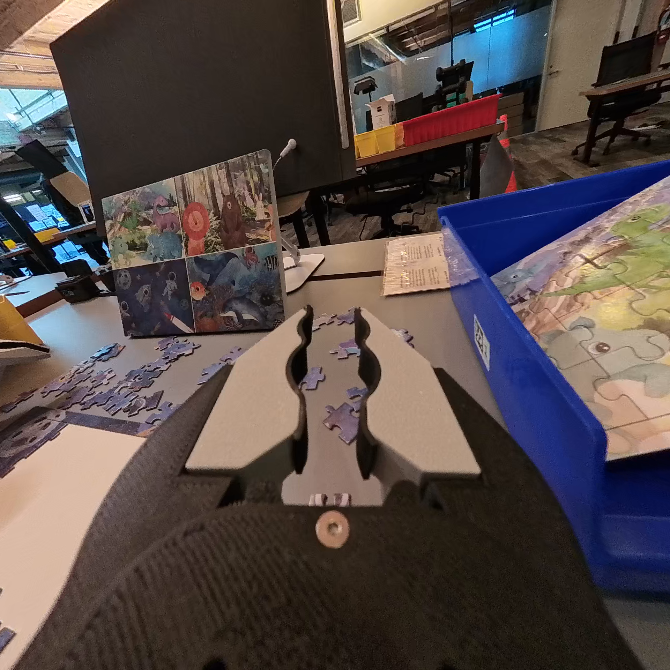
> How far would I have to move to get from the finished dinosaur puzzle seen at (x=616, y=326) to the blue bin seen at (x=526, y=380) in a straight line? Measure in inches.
4.6 inches
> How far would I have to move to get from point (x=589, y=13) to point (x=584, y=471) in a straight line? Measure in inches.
296.9 inches
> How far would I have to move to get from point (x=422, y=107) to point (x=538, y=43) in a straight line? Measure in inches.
199.1 inches
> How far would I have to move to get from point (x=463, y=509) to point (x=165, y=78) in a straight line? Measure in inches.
22.4 inches
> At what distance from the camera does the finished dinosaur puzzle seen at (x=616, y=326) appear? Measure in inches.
7.3 inches
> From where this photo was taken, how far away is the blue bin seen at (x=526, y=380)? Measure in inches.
5.1 inches
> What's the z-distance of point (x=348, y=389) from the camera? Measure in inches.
10.2 inches
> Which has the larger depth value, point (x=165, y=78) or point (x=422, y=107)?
Point (x=422, y=107)
